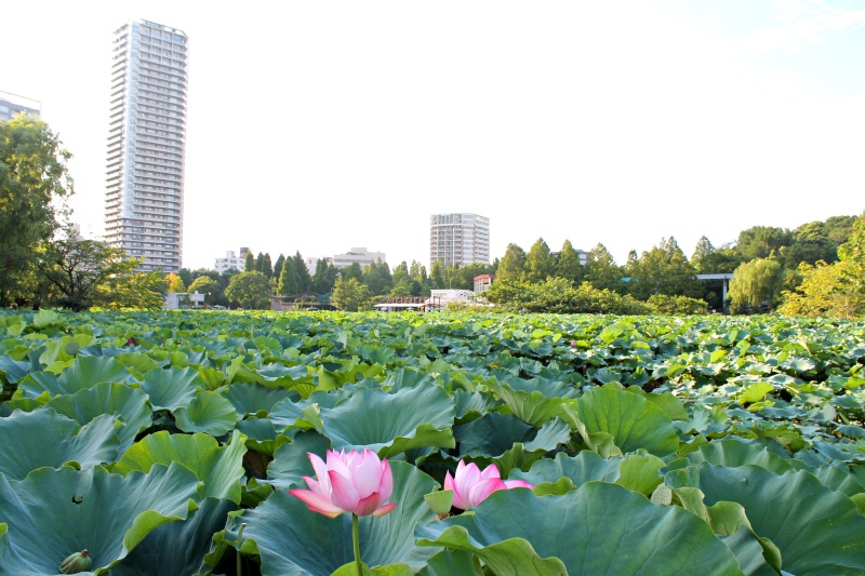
If I set the pink lotus flower at x=348, y=484 beside the large green lotus leaf at x=584, y=534, which one is bigger?
(A) the large green lotus leaf
(B) the pink lotus flower
A
Please, the length of the pink petal at x=317, y=503?
(A) 106mm
(B) 28mm
(C) 54mm
A
